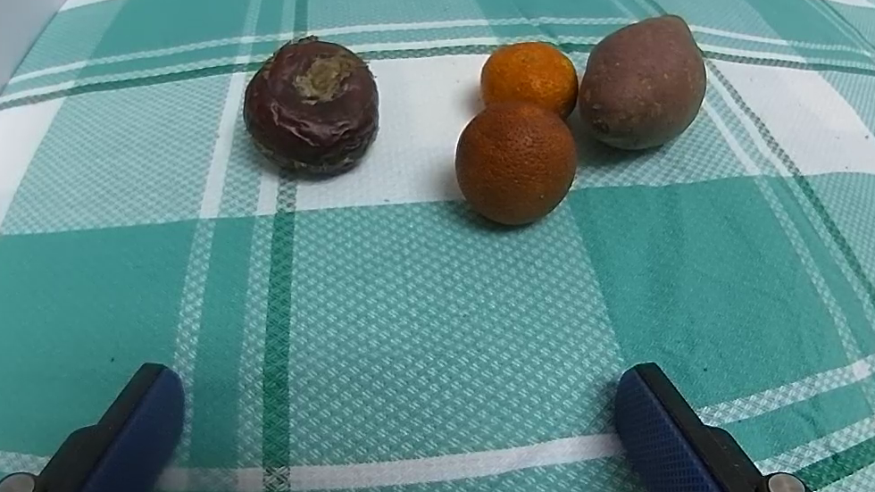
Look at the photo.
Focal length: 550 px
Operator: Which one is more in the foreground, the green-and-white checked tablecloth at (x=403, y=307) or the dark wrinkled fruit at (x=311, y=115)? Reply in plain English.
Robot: The green-and-white checked tablecloth is the nearer one.
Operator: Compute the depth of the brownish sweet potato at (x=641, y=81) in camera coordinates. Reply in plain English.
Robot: I'd estimate 14.0 centimeters.
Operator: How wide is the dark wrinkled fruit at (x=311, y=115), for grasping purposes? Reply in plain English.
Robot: 4.1 centimeters
